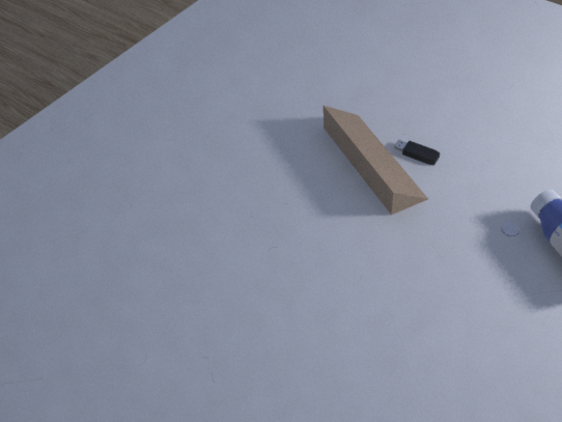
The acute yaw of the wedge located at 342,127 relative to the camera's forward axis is 22 degrees.
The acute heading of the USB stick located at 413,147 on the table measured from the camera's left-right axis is 31 degrees.
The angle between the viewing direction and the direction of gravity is 41 degrees.
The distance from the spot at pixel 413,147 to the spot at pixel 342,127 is 8.4 cm.
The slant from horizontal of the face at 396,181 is 37 degrees.
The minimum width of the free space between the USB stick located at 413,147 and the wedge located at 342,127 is 0.7 cm.
